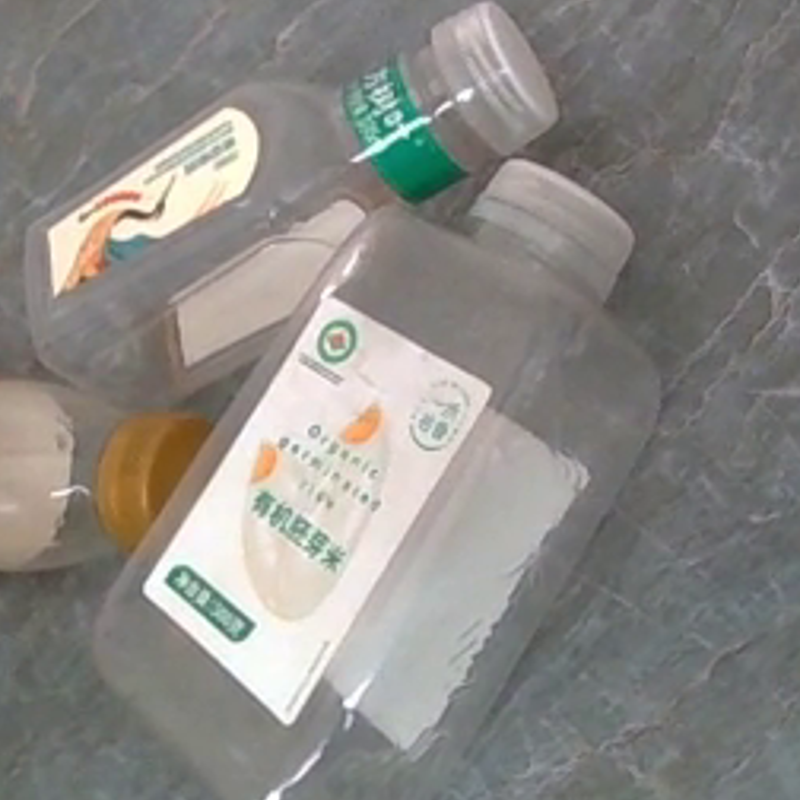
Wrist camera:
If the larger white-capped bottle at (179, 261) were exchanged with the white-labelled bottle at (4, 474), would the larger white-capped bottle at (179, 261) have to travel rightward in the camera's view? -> no
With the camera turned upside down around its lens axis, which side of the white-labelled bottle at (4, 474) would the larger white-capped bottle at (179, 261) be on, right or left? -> left
